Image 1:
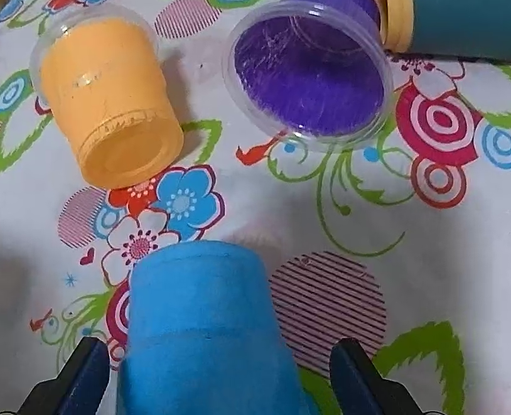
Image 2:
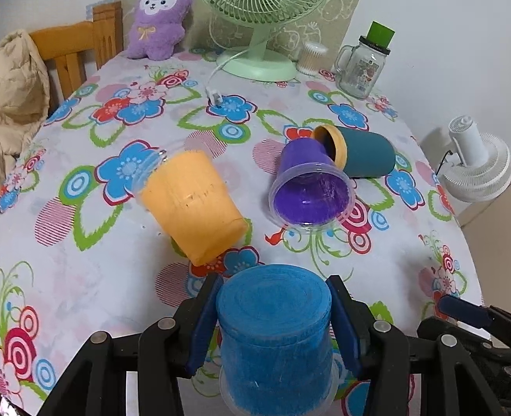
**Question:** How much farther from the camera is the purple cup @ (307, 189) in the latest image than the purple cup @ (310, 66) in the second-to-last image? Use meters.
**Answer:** 0.048 metres.

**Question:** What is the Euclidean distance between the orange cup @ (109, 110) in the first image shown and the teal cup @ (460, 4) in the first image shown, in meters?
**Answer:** Approximately 0.191 metres.

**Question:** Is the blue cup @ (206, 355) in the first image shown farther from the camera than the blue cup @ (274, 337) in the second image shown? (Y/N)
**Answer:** Y.

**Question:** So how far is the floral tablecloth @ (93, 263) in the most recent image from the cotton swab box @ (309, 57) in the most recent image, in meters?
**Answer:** Approximately 0.545 metres.

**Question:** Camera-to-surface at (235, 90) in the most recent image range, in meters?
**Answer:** Approximately 0.375 metres.

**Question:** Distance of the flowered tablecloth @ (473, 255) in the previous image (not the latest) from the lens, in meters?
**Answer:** Approximately 0.157 metres.

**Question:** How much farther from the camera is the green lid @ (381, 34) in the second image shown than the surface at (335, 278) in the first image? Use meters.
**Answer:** 0.180 metres.

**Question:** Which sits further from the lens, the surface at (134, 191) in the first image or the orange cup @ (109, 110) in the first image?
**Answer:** The surface at (134, 191) in the first image.

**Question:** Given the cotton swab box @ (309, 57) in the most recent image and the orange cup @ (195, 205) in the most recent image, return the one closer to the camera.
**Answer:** The orange cup.

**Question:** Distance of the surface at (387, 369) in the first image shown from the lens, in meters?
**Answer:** Approximately 0.143 metres.

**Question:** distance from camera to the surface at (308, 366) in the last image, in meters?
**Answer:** Approximately 0.087 metres.

